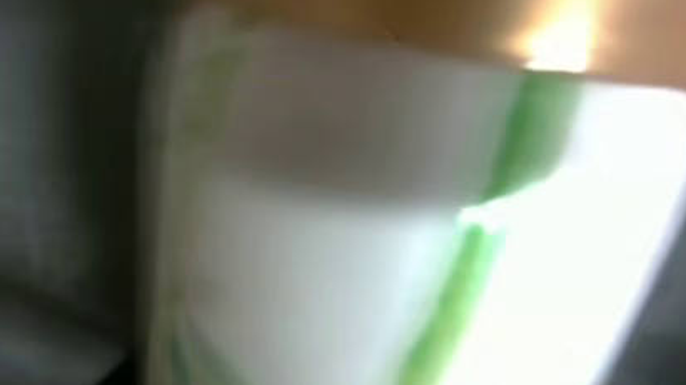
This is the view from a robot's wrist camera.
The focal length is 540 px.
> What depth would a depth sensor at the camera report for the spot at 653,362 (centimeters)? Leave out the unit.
11.4
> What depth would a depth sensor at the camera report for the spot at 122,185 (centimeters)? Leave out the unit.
8.2
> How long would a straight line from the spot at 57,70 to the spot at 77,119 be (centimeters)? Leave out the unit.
0.7
